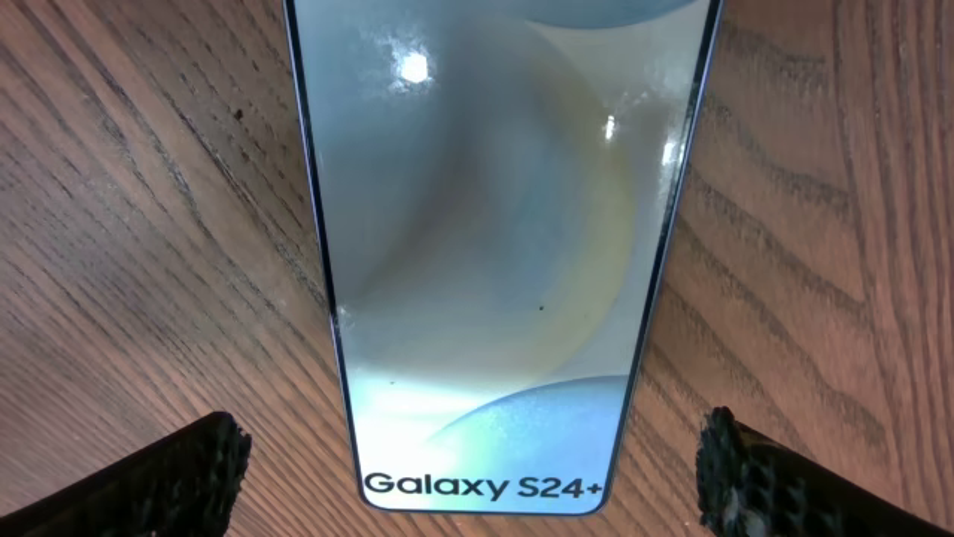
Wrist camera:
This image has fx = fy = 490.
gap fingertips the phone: 6.3 cm.
